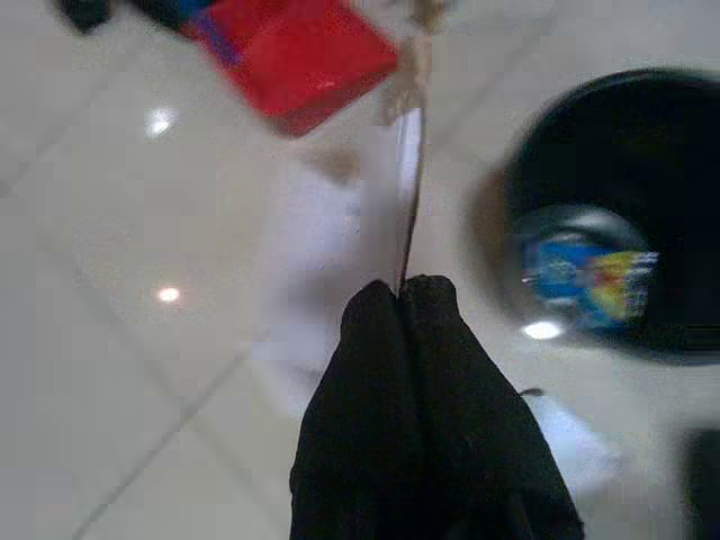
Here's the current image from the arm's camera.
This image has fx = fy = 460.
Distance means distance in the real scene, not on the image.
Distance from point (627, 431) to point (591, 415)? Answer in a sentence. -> The estimated distance from point (627, 431) to point (591, 415) is 44 mm.
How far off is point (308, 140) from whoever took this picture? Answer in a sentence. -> Point (308, 140) sits 667 mm from the camera.
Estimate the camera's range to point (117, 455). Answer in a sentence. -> Point (117, 455) appears at a camera distance of 639 mm.
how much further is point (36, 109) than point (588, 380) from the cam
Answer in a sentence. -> Point (36, 109) sits deeper in the scene than point (588, 380), by 217 mm.
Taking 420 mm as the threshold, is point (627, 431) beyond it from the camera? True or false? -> True.
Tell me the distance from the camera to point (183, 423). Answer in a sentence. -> Relative to the camera, point (183, 423) sits at a depth of 631 mm.
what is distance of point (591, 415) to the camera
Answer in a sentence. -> Point (591, 415) appears at a camera distance of 558 mm.
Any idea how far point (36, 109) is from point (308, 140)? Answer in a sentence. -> The Euclidean distance from point (36, 109) to point (308, 140) measures 505 mm.
